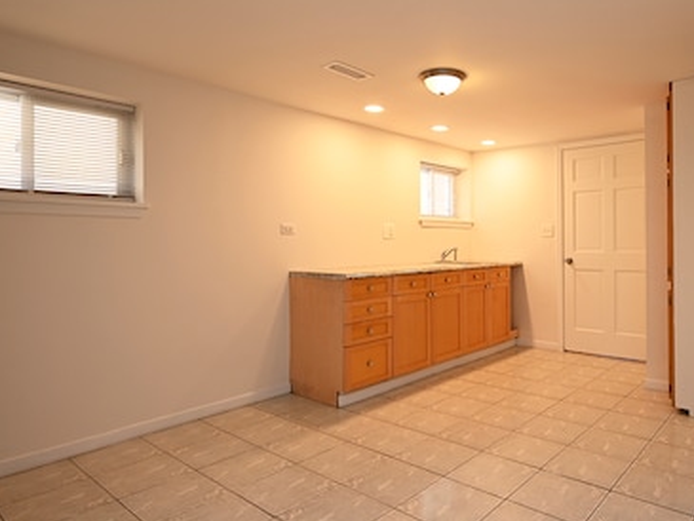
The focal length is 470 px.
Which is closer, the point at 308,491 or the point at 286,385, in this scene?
the point at 308,491

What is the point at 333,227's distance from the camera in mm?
4392

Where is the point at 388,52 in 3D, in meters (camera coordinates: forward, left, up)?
(2.78, -0.27, 1.24)

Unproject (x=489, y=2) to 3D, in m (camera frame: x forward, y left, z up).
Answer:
(2.12, -0.68, 1.23)

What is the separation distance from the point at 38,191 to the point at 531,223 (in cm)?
434

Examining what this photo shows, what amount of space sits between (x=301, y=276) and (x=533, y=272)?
8.99 feet

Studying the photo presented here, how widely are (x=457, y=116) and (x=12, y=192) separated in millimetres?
3141

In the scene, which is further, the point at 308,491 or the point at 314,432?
the point at 314,432

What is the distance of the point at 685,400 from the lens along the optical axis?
9.72ft

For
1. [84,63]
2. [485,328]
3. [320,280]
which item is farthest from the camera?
[485,328]

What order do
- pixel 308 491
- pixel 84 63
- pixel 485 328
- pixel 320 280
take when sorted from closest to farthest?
1. pixel 308 491
2. pixel 84 63
3. pixel 320 280
4. pixel 485 328

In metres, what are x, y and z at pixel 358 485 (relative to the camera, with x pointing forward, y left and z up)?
(2.49, -0.09, -1.14)

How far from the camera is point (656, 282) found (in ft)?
11.4

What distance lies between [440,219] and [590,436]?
10.00ft

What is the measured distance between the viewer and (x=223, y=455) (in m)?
3.02

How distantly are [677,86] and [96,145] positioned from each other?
392cm

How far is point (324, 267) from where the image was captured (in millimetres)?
4368

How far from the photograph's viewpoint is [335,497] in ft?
7.87

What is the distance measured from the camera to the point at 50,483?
2.86m

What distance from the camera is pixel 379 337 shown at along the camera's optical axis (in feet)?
12.6

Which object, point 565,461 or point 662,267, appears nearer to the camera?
point 565,461

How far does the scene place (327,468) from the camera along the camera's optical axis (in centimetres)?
271

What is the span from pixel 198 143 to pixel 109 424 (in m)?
1.90
